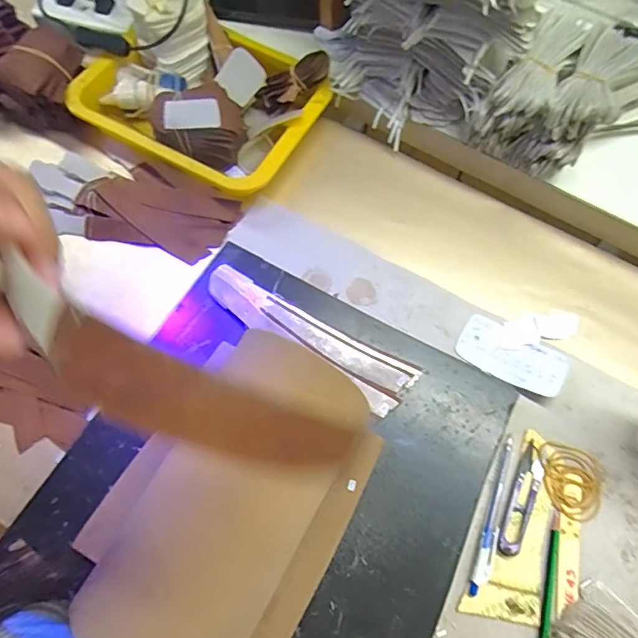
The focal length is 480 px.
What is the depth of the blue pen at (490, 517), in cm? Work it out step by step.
Edges: (512, 436), (472, 598)
Actual span across the line of sight ≈ 14.3 cm
Span in the image = sqrt((512 - 472)^2 + (598 - 436)^2) = 167 px
Distance from the camera = focal length * actual span / span in the image = 480 * 14.3 / 167 = 41.1 cm
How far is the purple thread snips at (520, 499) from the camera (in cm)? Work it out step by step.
Edges: (537, 447), (502, 556)
Actual span across the line of sight ≈ 10.0 cm
Span in the image = sqrt((537 - 502)^2 + (556 - 447)^2) = 114 px
Distance from the camera = focal length * actual span / span in the image = 480 * 10.0 / 114 = 42.1 cm
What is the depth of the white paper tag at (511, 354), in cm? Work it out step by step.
Edges: (462, 331), (566, 379)
Actual span across the line of sight ≈ 11.4 cm
Span in the image = sqrt((566 - 462)^2 + (379 - 331)^2) = 115 px
Distance from the camera = focal length * actual span / span in the image = 480 * 11.4 / 115 = 47.6 cm
